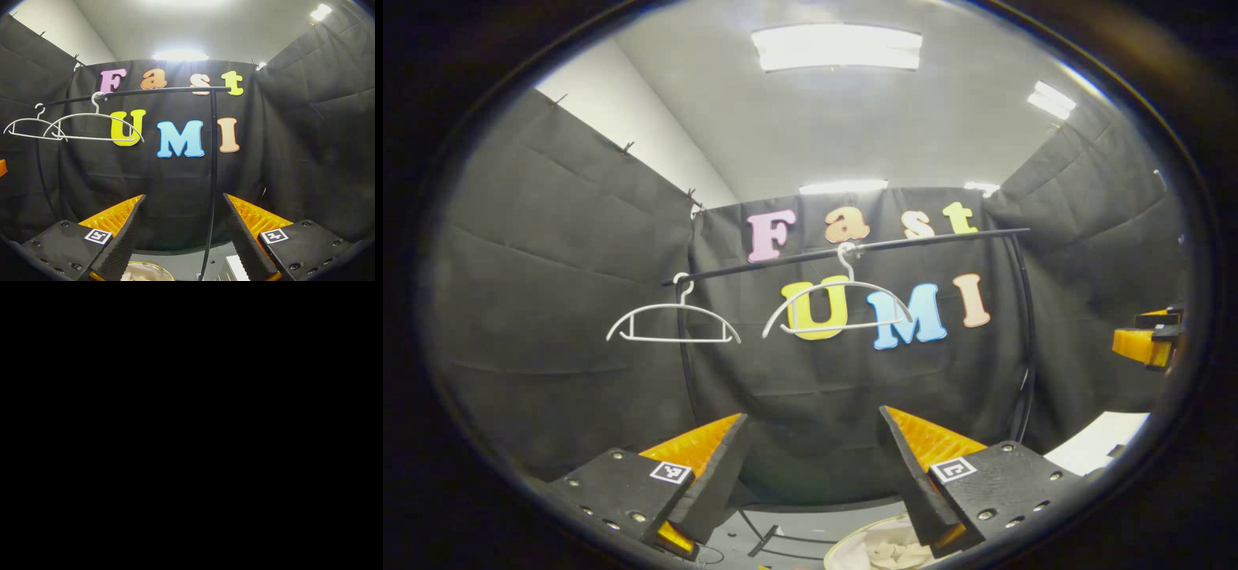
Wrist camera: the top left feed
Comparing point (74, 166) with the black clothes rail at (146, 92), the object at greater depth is point (74, 166).
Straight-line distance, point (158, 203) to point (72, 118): 1054mm.
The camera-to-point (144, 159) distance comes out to 1035mm.
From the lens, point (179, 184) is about 1034mm away.
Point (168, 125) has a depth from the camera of 1127mm.
